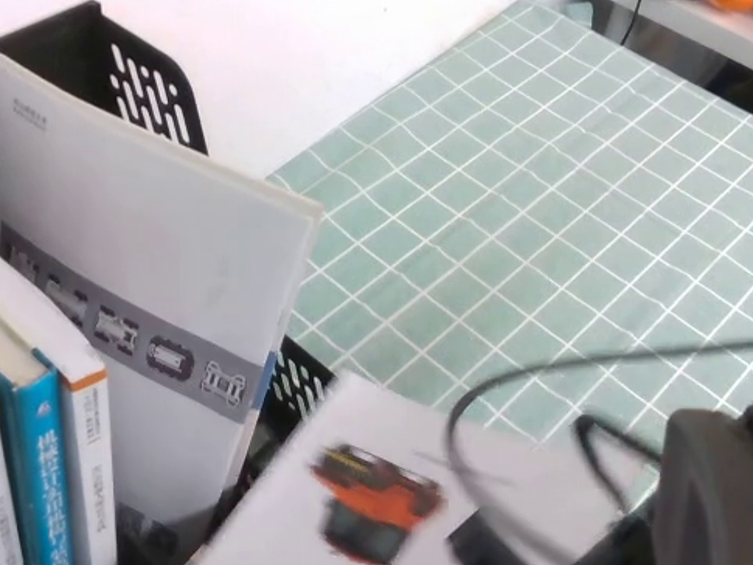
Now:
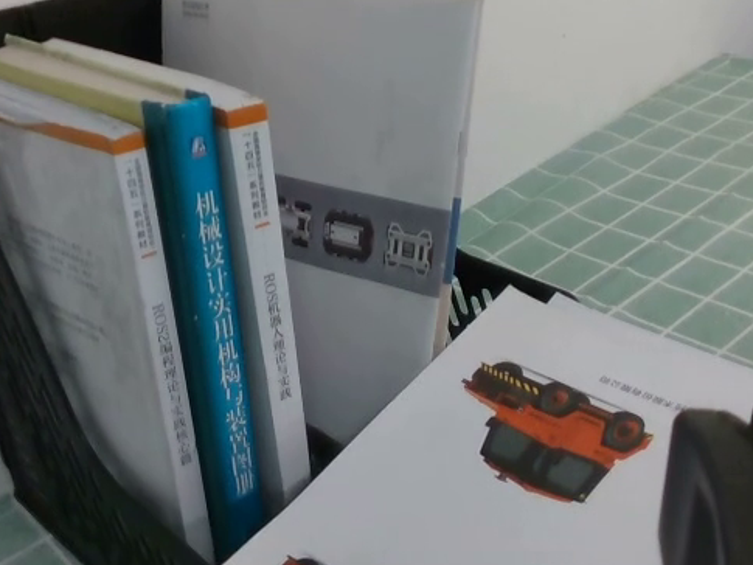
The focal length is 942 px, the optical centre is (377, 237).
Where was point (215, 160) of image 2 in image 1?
[57, 411]
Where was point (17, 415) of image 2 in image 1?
out of view
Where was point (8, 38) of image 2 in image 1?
out of view
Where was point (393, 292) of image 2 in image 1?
[200, 412]
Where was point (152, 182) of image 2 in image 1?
out of view
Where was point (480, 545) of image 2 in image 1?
out of view
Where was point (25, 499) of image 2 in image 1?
out of view
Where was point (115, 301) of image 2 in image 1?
out of view
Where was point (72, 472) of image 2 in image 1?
out of view
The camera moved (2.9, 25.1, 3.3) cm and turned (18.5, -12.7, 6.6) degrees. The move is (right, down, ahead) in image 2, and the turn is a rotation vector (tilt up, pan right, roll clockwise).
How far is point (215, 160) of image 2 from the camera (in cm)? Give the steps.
Match in image 1: (57, 411)
Lens distortion: small
Without the rotation = (57, 411) rotated by (-18.5, 12.7, -6.6) degrees = (295, 769)
Parallax in y = 769 − 160 = 609 px
Pixels from centre = 769 − 237 = 532 px
Depth = (focal length × move down − pixels from centre × move ahead) / parallax = (942 × 25.1 − 532 × 3.3) / 609 = (23644.2 − 1755.6) / 609 = 21888.6 / 609 = 35.9 cm
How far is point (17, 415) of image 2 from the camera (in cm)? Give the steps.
Match in image 1: out of view, so can't triangulate
Depth ≈ 51.2 cm
